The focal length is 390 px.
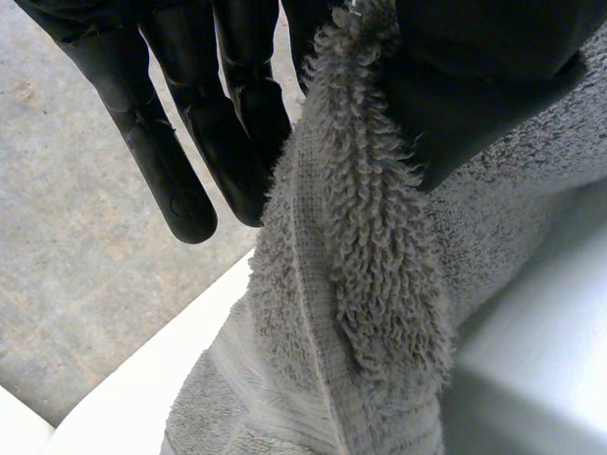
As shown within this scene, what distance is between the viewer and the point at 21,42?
56.5 cm

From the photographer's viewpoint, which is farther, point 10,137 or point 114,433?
point 10,137

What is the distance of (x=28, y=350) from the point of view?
0.594 m

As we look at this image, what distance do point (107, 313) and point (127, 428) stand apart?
251mm

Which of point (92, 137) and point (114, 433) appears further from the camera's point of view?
point (92, 137)

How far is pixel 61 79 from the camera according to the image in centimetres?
58.5

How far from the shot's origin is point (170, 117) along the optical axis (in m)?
0.639

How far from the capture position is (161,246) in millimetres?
649

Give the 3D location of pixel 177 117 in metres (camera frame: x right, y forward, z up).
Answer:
(-0.209, 0.640, 0.184)

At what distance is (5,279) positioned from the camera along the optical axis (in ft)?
1.895

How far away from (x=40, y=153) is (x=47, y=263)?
170 millimetres

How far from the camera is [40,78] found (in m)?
0.576

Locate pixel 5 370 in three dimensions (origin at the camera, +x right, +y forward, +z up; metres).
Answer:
(-0.459, 0.584, -0.220)

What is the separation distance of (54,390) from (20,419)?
0.057 m

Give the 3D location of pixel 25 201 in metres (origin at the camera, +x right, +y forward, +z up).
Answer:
(-0.423, 0.580, 0.040)

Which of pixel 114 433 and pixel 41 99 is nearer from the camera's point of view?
pixel 114 433

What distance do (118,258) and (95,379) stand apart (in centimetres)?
20.5

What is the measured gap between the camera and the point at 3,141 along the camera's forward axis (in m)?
0.566

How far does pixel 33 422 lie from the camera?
574 millimetres

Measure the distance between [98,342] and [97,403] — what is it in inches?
4.05

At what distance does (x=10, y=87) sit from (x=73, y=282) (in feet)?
1.004
